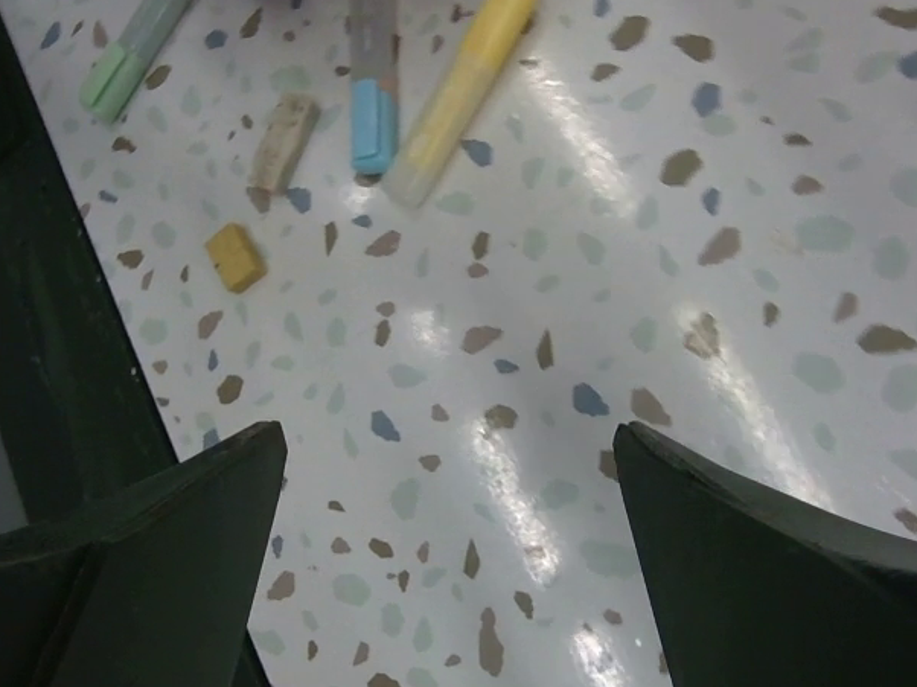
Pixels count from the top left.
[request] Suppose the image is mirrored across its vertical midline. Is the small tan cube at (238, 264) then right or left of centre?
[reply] Right
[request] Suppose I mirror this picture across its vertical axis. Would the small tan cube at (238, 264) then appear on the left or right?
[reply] Right
